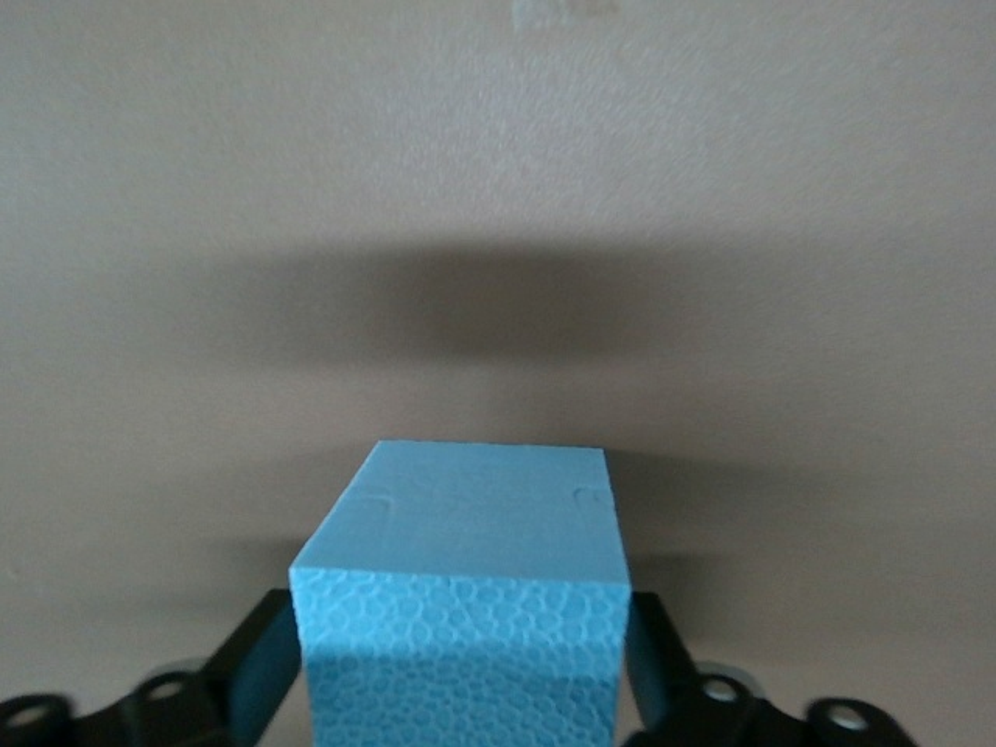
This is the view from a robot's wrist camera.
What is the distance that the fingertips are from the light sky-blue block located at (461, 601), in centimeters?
6.0
